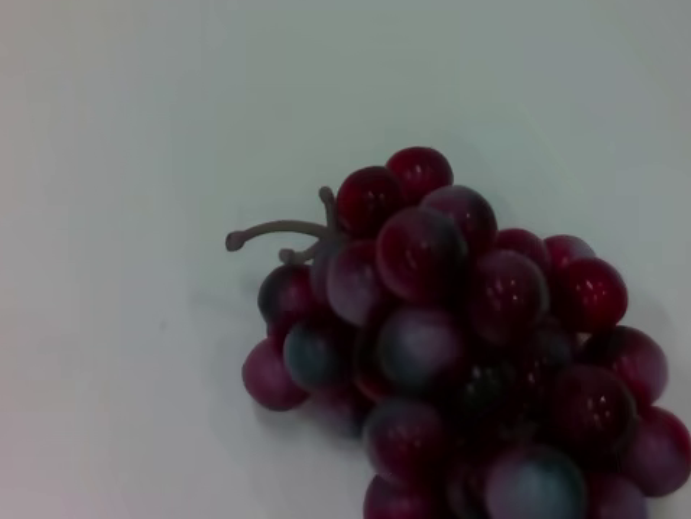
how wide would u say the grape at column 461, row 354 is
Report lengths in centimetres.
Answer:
1.9 cm
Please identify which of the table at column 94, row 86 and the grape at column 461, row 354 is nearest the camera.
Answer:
the grape
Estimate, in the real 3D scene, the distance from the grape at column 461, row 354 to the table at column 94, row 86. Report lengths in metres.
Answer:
0.169 m
